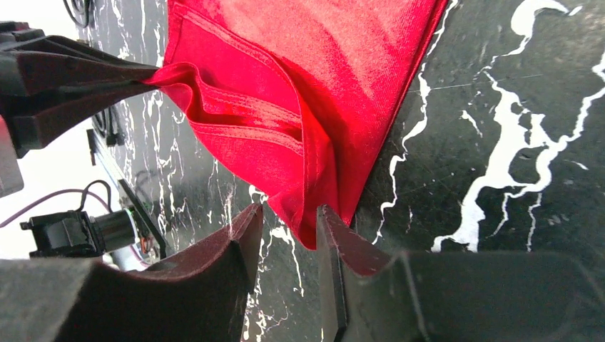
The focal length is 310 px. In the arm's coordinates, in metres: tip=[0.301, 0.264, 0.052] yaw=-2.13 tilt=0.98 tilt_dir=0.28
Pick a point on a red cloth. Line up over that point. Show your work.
Red cloth: pixel (286, 73)
Going straight down, the gripper lands at: (303, 204)
Offset right in the image ≈ -0.031 m
Offset up in the image ≈ 0.064 m
Image right, in the arm's axes = (cos(yaw), sin(yaw)) = (cos(-2.13), sin(-2.13)) = (-0.531, -0.848)
Image up, in the arm's axes = (-sin(yaw), cos(yaw)) = (0.848, -0.531)
Move = offset right × image right + offset up × image up = -0.031 × (-0.531, -0.848) + 0.064 × (0.848, -0.531) = (0.071, -0.008) m
New position = tip + move = (0.301, 0.264) + (0.071, -0.008) = (0.372, 0.256) m
Distance to move = √(0.071² + (-0.008)²) = 0.071 m
Lined up before the move (within 0.02 m)? 0.071 ≥ 0.02, so no
